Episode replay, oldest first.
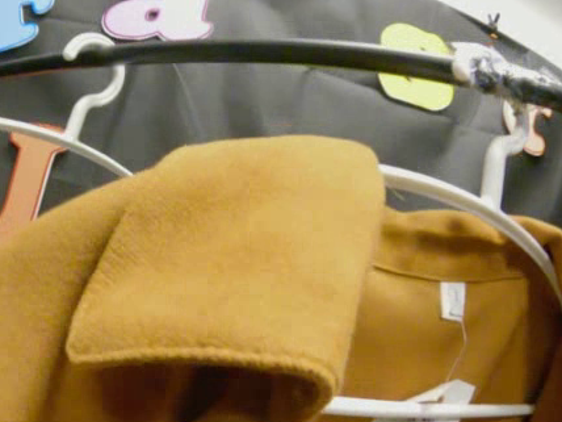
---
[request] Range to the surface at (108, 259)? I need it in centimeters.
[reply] 8
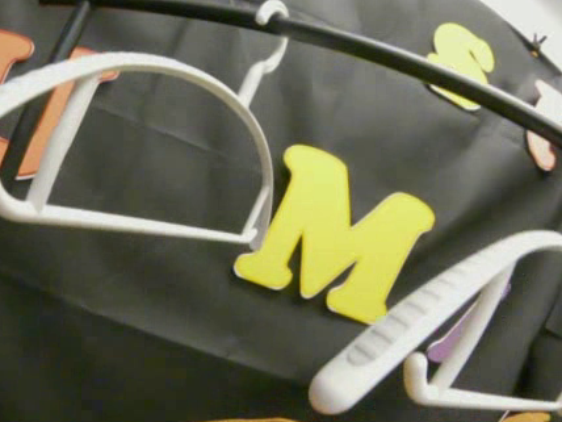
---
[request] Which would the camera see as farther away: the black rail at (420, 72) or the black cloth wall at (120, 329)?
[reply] black cloth wall
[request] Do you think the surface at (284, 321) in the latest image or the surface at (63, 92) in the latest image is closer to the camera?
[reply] surface at (63, 92) in the latest image
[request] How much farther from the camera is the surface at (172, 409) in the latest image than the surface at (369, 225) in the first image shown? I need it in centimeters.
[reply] 54
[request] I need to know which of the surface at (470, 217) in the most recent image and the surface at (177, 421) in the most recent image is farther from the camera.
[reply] surface at (470, 217) in the most recent image
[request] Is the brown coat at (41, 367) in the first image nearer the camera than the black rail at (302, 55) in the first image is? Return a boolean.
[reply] true
